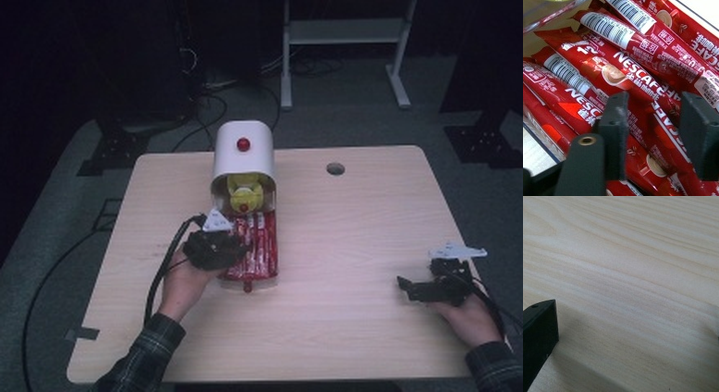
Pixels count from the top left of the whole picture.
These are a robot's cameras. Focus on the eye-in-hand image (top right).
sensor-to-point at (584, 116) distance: 10.2 centimeters
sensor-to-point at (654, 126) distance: 10.1 centimeters
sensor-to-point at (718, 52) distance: 12.0 centimeters
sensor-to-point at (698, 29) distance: 12.3 centimeters
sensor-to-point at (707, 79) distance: 9.7 centimeters
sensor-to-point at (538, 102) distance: 11.2 centimeters
